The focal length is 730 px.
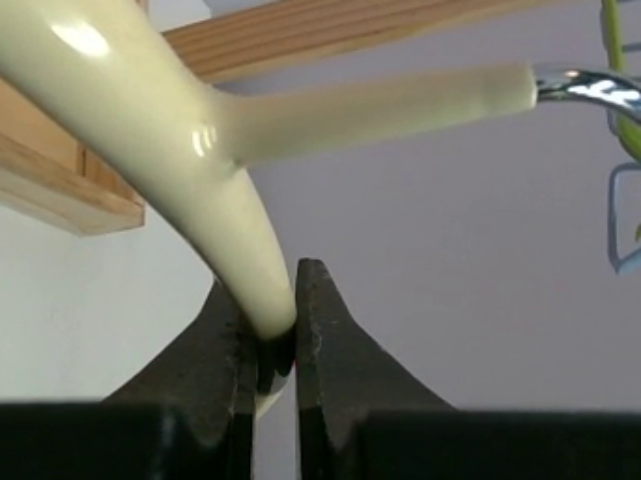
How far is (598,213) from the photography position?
0.713 m

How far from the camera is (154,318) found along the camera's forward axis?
0.631 m

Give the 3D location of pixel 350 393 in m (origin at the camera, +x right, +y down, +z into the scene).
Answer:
(0.003, 0.017, 0.084)

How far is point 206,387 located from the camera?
8.6 cm

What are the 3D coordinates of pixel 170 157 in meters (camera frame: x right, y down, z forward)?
(-0.016, -0.009, 0.075)

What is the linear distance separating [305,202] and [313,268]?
2.206 feet

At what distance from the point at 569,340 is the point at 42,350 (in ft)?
1.528

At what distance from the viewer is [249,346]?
10.3 cm

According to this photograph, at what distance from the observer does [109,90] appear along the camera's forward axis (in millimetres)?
64

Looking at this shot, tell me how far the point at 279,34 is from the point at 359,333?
17.05 inches

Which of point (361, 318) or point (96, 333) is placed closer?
point (96, 333)

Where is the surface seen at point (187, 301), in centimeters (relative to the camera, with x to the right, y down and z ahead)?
(-12.6, 5.8, 69.1)

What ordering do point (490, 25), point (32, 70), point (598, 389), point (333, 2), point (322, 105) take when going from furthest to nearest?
point (490, 25)
point (598, 389)
point (333, 2)
point (322, 105)
point (32, 70)

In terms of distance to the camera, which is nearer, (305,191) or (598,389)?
(598,389)

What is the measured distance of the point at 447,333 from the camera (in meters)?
0.730

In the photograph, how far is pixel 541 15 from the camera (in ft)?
2.564

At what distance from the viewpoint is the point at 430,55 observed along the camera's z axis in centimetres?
81.1

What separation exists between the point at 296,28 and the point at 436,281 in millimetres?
335

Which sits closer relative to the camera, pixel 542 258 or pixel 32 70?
pixel 32 70

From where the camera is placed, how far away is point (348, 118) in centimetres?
8.8

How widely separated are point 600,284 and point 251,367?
0.662 meters

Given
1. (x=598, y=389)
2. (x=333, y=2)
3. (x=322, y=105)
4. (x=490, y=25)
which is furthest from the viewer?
(x=490, y=25)

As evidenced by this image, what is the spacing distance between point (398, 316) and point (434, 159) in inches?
6.70
